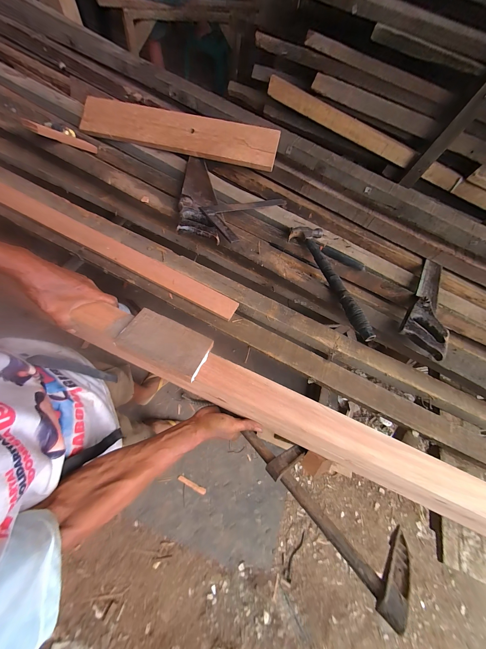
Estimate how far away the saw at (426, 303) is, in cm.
50.9
